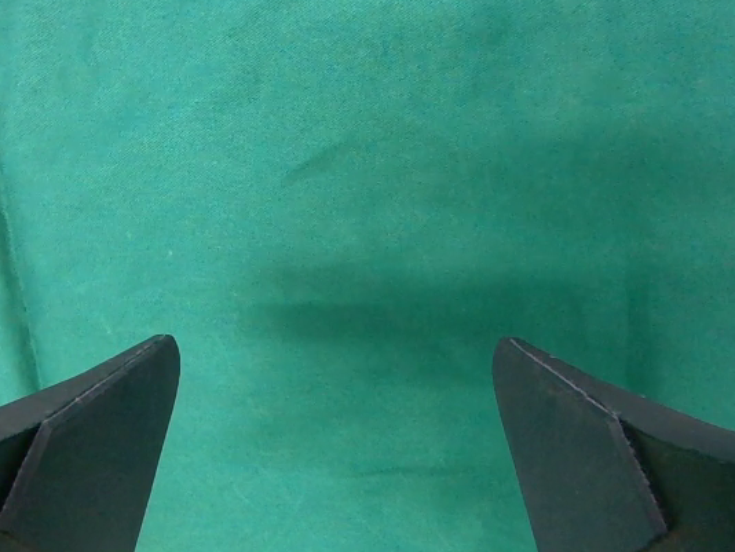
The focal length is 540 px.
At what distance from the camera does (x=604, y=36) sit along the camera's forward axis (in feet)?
0.53

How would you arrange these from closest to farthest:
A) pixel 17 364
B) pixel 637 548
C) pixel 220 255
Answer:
pixel 637 548, pixel 220 255, pixel 17 364

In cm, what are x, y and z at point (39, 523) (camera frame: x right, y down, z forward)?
(-5.0, 3.8, 8.0)

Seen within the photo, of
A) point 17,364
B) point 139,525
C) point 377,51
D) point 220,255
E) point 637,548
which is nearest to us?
point 637,548

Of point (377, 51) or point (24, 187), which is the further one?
point (24, 187)

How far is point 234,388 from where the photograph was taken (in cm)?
20.0

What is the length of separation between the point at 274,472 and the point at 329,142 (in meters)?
0.12

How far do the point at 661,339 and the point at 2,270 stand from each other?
0.24 meters

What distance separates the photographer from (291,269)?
0.19 metres

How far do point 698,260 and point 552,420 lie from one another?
0.312 feet

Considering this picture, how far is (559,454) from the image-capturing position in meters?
0.10

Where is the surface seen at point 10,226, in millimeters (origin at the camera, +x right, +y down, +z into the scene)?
(-137, -19, 199)

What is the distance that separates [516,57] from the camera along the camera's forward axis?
0.538 ft

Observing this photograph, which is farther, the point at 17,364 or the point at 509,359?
the point at 17,364

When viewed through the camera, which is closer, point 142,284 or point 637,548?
point 637,548

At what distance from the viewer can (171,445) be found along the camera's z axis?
0.21m

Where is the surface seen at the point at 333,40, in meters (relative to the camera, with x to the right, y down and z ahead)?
(-0.011, -0.074, 0.170)

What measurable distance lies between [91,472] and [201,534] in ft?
0.46

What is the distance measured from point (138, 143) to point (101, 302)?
0.06 metres

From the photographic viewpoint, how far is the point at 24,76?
0.18 meters

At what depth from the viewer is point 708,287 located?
17.1 centimetres

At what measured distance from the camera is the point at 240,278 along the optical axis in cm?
19.1

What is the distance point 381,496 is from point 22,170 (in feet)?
0.59
